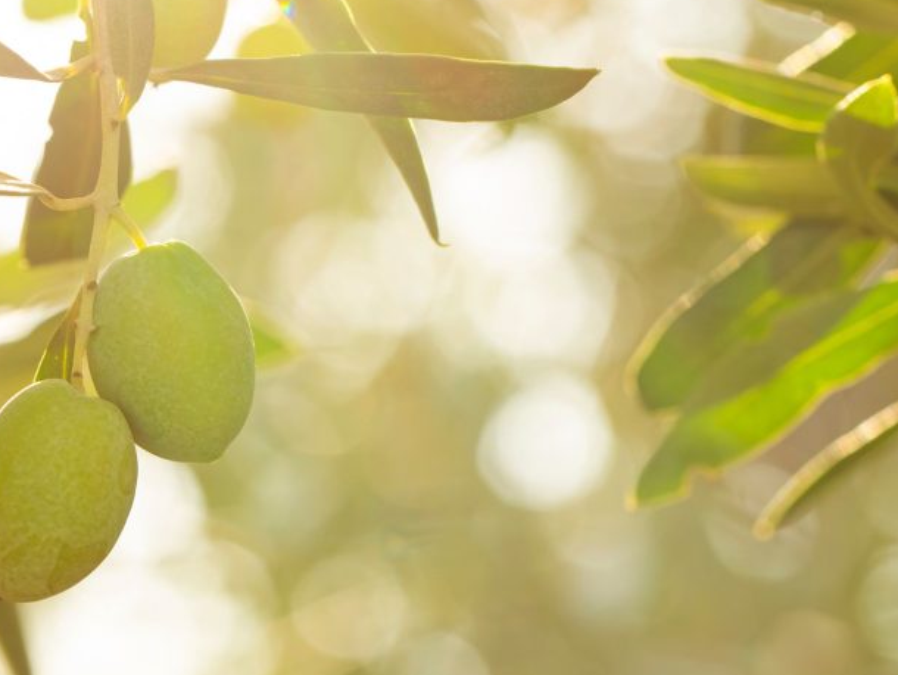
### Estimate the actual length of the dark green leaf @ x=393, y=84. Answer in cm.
5.0 cm

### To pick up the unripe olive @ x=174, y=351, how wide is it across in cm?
1.8 cm

